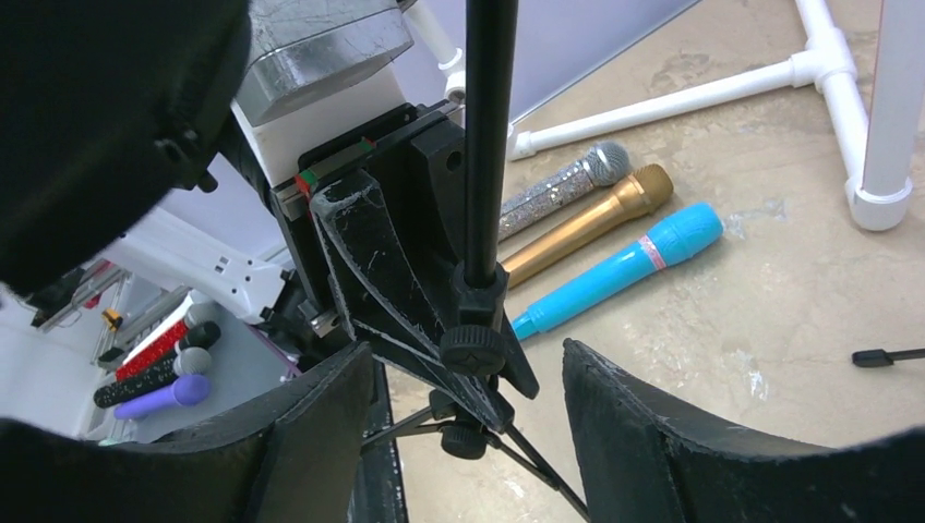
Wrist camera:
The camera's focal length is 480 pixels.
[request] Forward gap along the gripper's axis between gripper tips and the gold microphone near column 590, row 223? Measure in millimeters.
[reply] about 302 millimeters
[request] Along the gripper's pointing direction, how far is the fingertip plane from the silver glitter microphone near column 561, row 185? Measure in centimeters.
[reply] about 36.6 centimeters
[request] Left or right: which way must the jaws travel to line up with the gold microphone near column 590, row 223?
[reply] right
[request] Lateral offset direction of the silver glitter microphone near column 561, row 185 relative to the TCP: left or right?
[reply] right
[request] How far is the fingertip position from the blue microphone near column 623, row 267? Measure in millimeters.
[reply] about 345 millimeters
